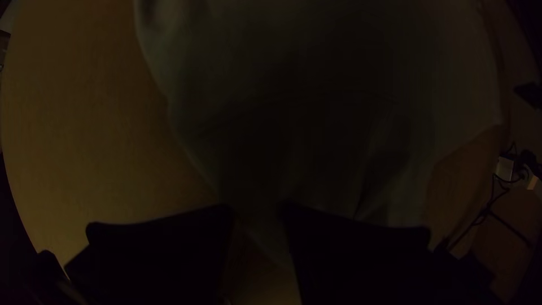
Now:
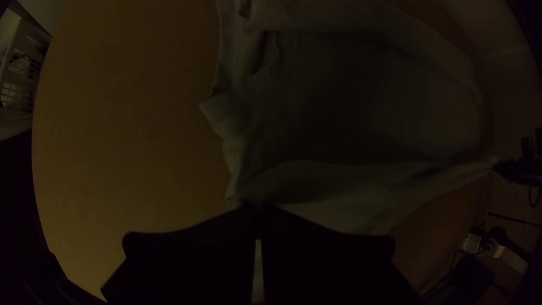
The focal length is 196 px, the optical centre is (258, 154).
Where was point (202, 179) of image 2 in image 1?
[112, 51]
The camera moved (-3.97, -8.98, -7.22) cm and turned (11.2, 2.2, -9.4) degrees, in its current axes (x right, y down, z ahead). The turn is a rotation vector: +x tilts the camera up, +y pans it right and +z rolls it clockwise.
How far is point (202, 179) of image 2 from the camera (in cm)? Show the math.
Same point in image 1: (112, 51)
Lens distortion: too large to triangulate
Depth: about 17.1 cm
